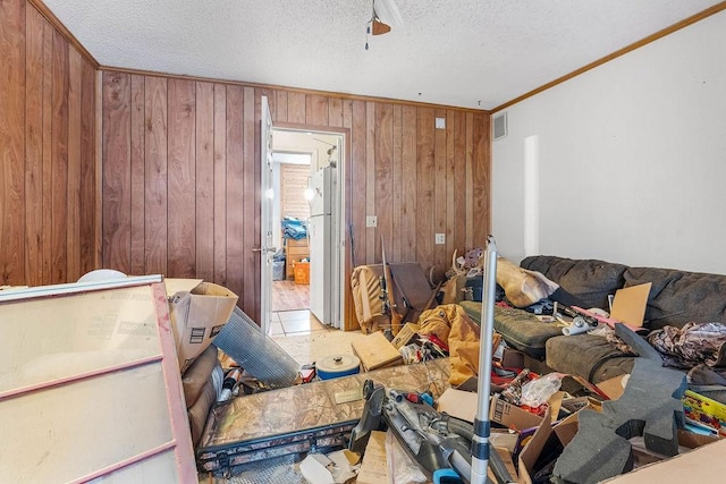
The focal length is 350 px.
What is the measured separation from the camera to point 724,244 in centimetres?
212

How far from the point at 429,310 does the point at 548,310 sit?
3.11 ft

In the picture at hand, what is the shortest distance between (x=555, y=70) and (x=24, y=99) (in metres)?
3.82

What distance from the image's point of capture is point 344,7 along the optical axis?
212 cm

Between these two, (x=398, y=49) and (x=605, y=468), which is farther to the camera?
(x=398, y=49)

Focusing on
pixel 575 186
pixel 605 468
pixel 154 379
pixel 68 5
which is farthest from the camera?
pixel 575 186

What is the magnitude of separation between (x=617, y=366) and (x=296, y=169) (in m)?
6.90

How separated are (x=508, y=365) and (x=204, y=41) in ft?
10.3

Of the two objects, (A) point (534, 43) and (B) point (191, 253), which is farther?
(B) point (191, 253)

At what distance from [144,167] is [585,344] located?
3.60m

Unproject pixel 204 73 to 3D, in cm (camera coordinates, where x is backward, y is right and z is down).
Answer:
(-305, -139, -148)

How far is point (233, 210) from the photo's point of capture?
10.8ft

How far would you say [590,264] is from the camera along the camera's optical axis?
2.71 m

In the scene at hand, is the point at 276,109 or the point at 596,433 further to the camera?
the point at 276,109

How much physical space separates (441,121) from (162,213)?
9.81 ft

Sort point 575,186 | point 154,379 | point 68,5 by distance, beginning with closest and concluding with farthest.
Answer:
point 154,379, point 68,5, point 575,186

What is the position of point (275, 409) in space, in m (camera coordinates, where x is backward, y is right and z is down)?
(-1.64, -0.42, 0.79)

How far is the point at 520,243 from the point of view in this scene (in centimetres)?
371

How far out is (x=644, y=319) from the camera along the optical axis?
2.15 m

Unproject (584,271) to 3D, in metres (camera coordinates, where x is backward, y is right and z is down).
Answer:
(-2.66, 1.70, 0.23)

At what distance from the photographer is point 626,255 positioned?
2.68 meters

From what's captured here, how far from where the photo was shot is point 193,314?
1.59 m

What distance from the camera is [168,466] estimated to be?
4.05ft
